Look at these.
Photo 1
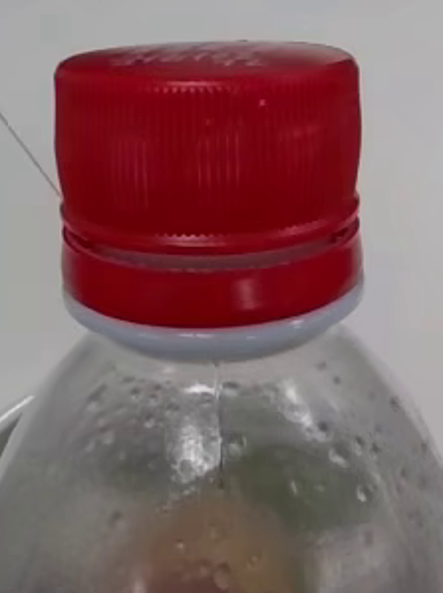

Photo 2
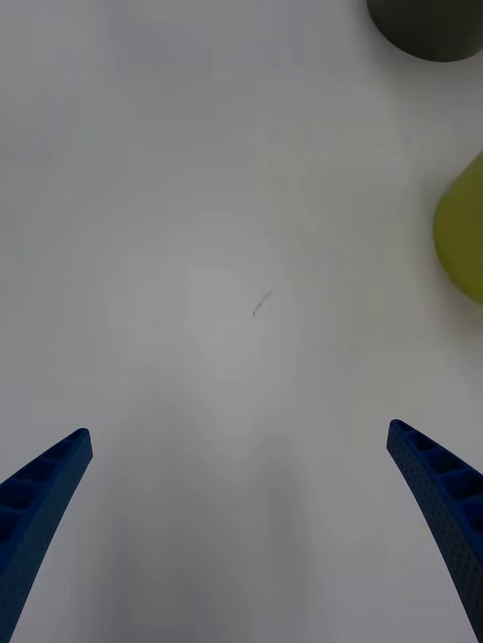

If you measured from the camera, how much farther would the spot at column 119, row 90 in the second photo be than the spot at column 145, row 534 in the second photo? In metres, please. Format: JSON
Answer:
{"estimate_m": 0.079}
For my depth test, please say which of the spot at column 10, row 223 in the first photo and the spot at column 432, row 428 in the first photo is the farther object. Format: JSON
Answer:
{"estimate": "spot at column 10, row 223 in the first photo"}
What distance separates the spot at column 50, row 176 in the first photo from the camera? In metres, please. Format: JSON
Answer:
{"estimate_m": 0.589}
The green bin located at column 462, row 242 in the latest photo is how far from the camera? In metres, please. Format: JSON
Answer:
{"estimate_m": 0.354}
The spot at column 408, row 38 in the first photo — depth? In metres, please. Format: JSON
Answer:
{"estimate_m": 0.635}
